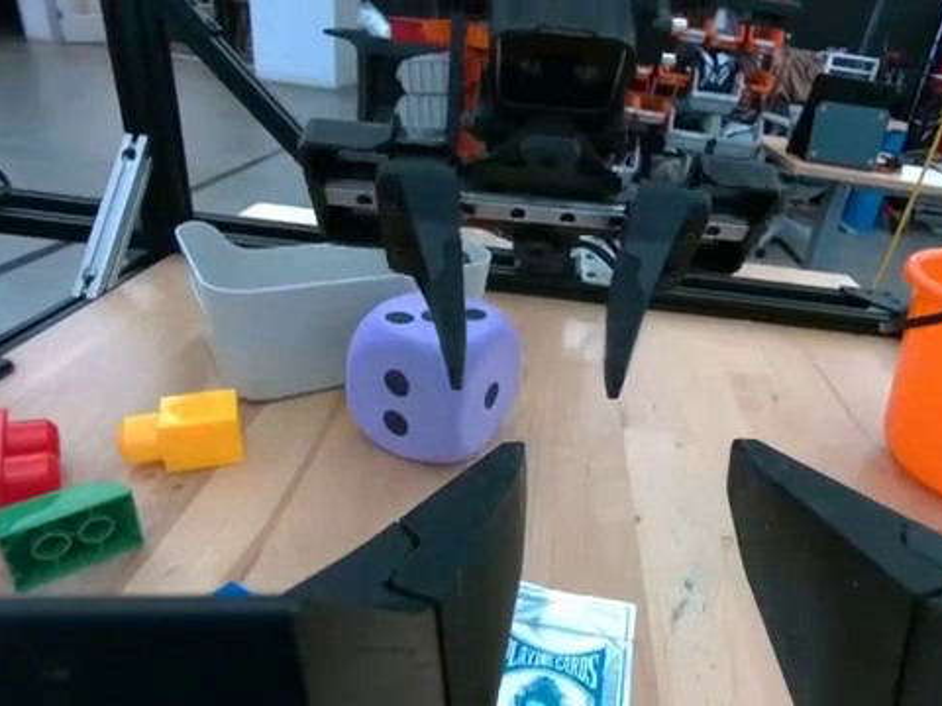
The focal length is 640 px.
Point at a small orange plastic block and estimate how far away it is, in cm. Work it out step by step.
Position in the image: (189, 438)
Endpoints: (174, 397), (184, 471)
Apparent span = sqrt((184 - 174)**2 + (471 - 397)**2) = 75 px
True span ~ 4.1 cm
Distance from the camera = focal length * true span / apparent span = 640 * 4.1 / 75 = 35.0 cm
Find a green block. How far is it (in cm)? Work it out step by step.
Position in the image: (65, 528)
Endpoints: (54, 492), (80, 570)
Apparent span = sqrt((80 - 54)**2 + (570 - 492)**2) = 82 px
True span ~ 3.8 cm
Distance from the camera = focal length * true span / apparent span = 640 * 3.8 / 82 = 29.7 cm
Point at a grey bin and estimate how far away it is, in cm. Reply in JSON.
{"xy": [289, 297], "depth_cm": 37.8}
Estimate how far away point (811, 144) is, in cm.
203.6
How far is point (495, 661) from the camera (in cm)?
8.2
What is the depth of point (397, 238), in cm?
24.6
